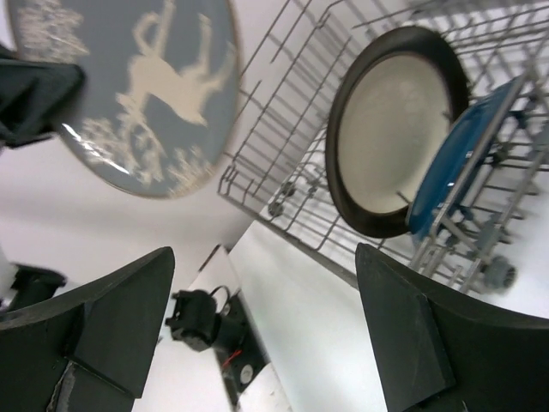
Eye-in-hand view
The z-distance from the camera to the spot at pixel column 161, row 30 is 9.0 in.
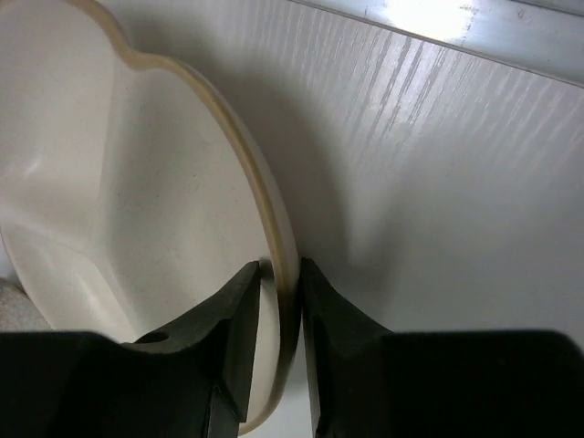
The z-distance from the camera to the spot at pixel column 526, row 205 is 4.1 in.
